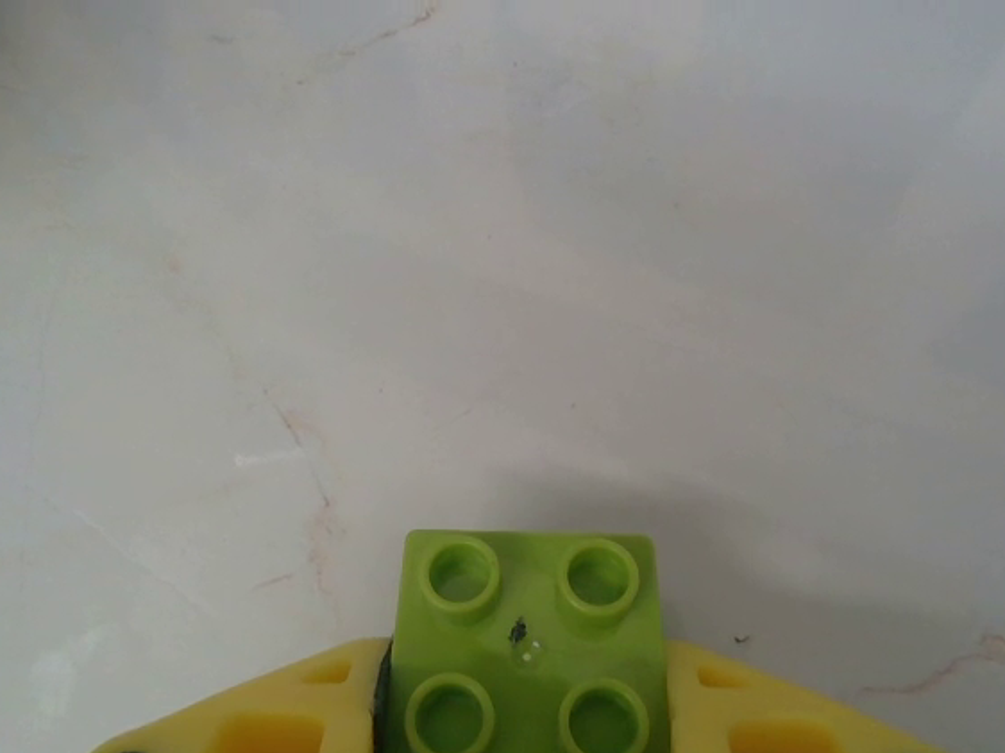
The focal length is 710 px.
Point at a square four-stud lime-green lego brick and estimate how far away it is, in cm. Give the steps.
Position in the image: (526, 669)
Endpoints: (390, 665), (665, 677)
Apparent size = sqrt((665 - 390)**2 + (677 - 665)**2) = 275 px
Physical size ~ 3.1 cm
Depth = focal length * physical size / apparent size = 710 * 3.1 / 275 = 8.0 cm
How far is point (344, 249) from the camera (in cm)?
13.7
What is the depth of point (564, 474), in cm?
11.8
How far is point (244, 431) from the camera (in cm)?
12.6
